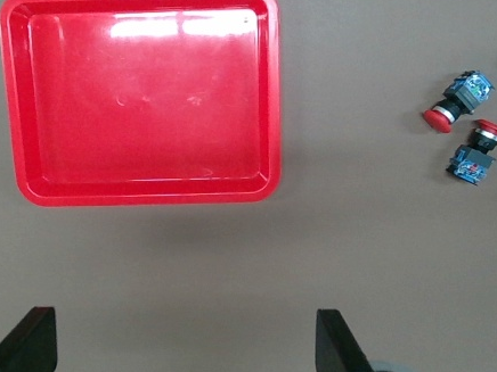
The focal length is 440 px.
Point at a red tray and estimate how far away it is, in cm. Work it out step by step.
Pixel: (145, 89)
Endpoints: (8, 98), (279, 91)
Apparent size = √((279 - 8)² + (98 - 91)²) = 271 px
Physical size ≈ 32.8 cm
Depth = focal length × physical size / apparent size = 440 × 32.8 / 271 = 53.3 cm
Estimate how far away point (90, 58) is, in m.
0.553
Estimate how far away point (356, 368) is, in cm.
11.4
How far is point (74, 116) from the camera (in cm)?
56.6
